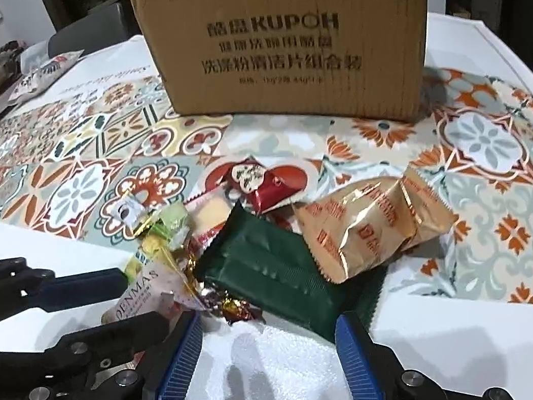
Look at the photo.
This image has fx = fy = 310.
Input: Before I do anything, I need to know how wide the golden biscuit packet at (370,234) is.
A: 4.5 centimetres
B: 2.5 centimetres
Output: A
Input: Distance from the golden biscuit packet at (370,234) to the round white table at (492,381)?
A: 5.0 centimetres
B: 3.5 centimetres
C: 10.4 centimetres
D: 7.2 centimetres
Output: C
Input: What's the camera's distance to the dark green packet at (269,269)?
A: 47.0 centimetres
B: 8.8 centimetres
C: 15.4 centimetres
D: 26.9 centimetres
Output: C
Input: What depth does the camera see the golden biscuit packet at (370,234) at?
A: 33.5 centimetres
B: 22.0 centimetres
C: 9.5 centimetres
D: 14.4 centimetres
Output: D
